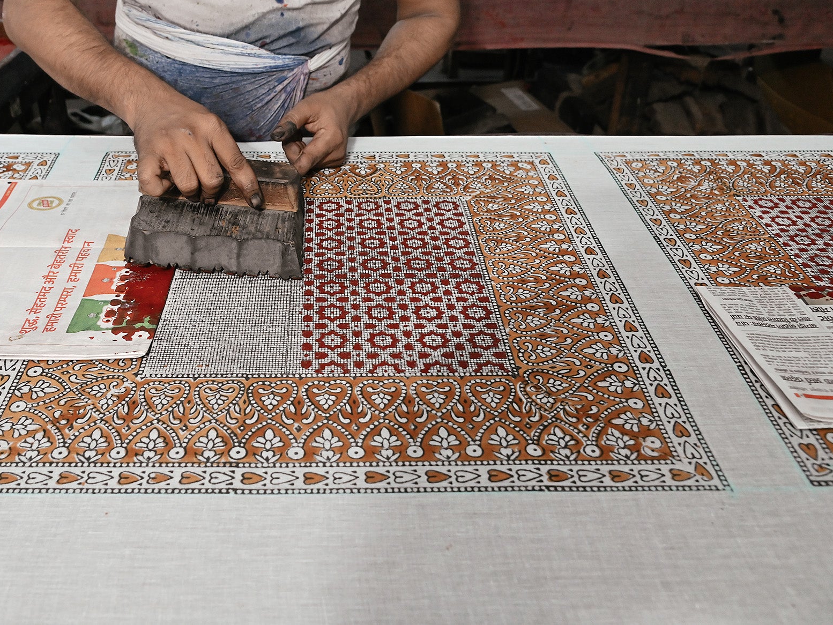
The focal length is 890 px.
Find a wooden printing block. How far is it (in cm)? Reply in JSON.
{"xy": [224, 229], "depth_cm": 73.5}
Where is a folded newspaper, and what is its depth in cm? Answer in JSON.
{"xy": [19, 279], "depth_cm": 73.4}
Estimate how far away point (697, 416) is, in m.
0.619
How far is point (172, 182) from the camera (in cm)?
77.0
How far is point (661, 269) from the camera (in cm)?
75.8
